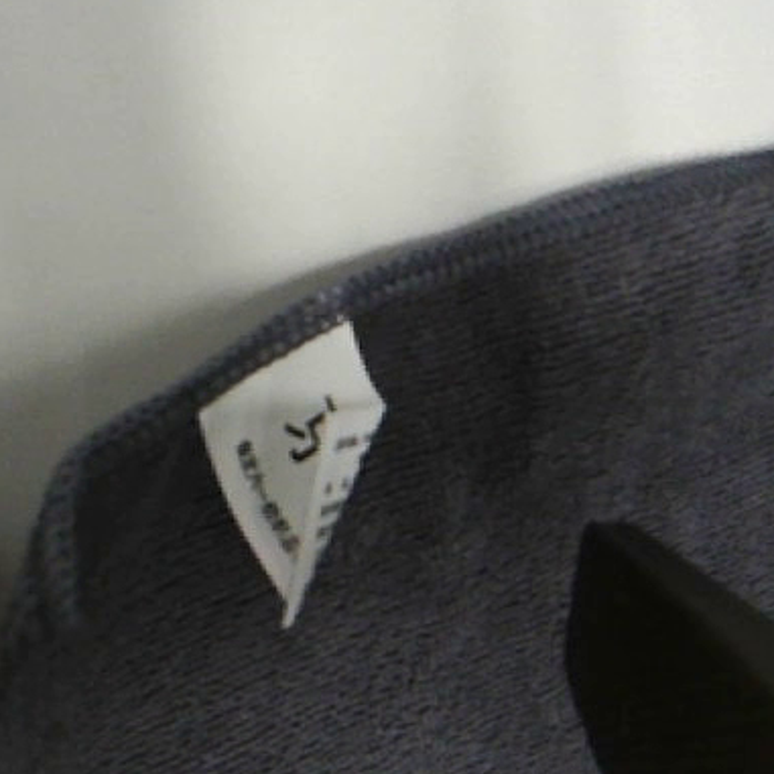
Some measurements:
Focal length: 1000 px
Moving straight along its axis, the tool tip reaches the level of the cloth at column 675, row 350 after 1.4 in.
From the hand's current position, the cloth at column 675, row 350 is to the right.
